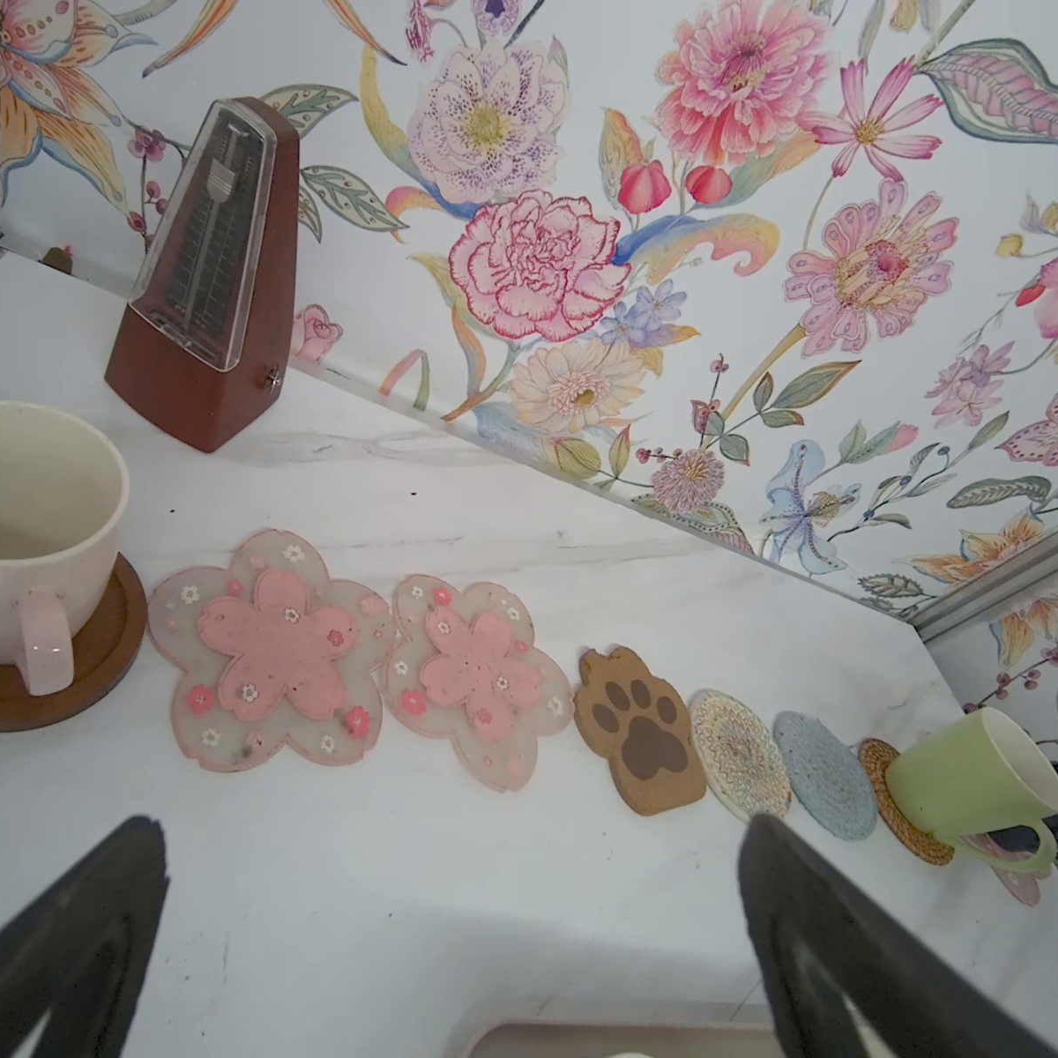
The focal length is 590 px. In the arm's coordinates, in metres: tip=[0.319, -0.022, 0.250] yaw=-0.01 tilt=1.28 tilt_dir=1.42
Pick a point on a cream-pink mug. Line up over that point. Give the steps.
Cream-pink mug: pixel (5, 532)
Spot straight below the gripper: (196, 1040)
Error right in the picture ≈ -0.145 m
Error up in the picture ≈ 0.167 m
Picture right, in the arm's axes = (cos(yaw), sin(yaw)) = (cos(-0.01), sin(-0.01)) = (1.000, -0.010)
Picture up, in the arm's axes = (-sin(yaw), cos(yaw)) = (0.010, 1.000)
Move = error right × picture right + error up × picture up = -0.145 × (1.000, -0.010) + 0.167 × (0.010, 1.000) = (-0.143, 0.168) m
New position = tip + move = (0.319, -0.022) + (-0.143, 0.168) = (0.176, 0.146) m
Distance to move = √((-0.143)² + 0.168²) = 0.221 m
Lined up before the move (within 0.02 m)? 0.221 ≥ 0.02, so no
